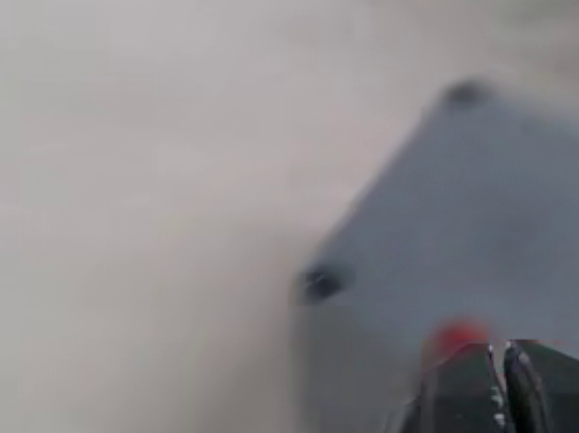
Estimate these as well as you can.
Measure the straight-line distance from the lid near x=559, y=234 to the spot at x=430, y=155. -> 3.4 cm
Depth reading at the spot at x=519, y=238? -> 16.4 cm
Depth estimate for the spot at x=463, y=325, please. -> 14.9 cm
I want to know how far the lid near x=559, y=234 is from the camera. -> 16.5 cm
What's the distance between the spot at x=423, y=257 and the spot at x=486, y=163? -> 3.1 cm
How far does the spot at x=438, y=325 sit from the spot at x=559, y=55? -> 17.0 cm
